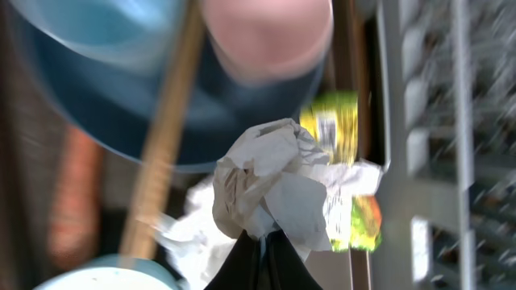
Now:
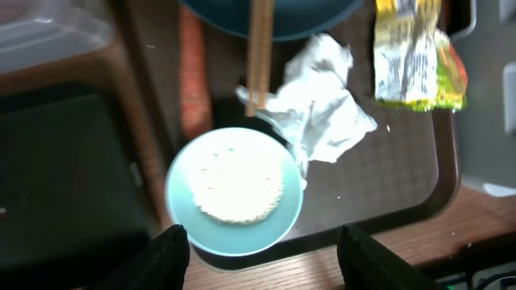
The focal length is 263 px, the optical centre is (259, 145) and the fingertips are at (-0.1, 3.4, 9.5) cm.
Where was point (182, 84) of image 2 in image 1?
[59, 198]
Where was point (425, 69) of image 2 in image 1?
[340, 210]
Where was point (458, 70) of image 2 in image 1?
[372, 211]
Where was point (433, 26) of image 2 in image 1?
[349, 166]
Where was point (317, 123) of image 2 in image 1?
[221, 255]
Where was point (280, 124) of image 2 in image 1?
[178, 254]
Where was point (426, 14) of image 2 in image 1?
[344, 156]
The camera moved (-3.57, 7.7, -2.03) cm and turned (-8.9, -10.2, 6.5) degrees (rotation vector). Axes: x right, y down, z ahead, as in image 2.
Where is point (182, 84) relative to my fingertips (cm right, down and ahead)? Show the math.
In image 1: (59, 198)
Lens distortion: small
Corrected for the turn = (59, 198) rotated by (8.9, 10.2, -6.5) degrees = (132, 170)
Disparity in y = 170 − 84 = 86 px
Pixels from centre = 170 − 145 = 25 px
Depth = (focal length × move down − pixels from centre × move ahead) / disparity = (263 × 7.7 − 25 × (-2.03)) / 86 = (2025.1 − (-50.75)) / 86 = 2075.85 / 86 = 24.1 cm
Right of the camera = (x − centre x) × depth / focal length = (182 − 259) × 24.1 / 263 = -7.1 cm
Down from the camera = (y − centre y) × depth / focal length = (84 − 145) × 24.1 / 263 = -5.6 cm
Offset = (right, down, depth) − fingertips = (-7.1, -5.6, 24.1) − (-0.1, 3.4, 9.5) = (-7.0, -9.0, 14.6) cm
Would closing now pinch that exact spot? no
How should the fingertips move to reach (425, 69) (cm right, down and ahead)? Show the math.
In image 1: (340, 210)
Lens distortion: small
Corrected for the turn = (340, 210) rotated by (8.9, 10.2, -6.5) degrees = (397, 158)
Disparity in y = 158 − 69 = 89 px
Pixels from centre = 158 − 145 = 13 px
Depth = (focal length × move down − pixels from centre × move ahead) / disparity = (263 × 7.7 − 13 × (-2.03)) / 89 = (2025.1 − (-26.39)) / 89 = 2051.49 / 89 = 23.1 cm
Right of the camera = (x − centre x) × depth / focal length = (425 − 259) × 23.1 / 263 = 14.6 cm
Down from the camera = (y − centre y) × depth / focal length = (69 − 145) × 23.1 / 263 = -6.7 cm
Offset = (right, down, depth) − fingertips = (14.6, -6.7, 23.1) − (-0.1, 3.4, 9.5) = (14.7, -10.1, 13.6) cm
Would closing now pinch that exact spot? no
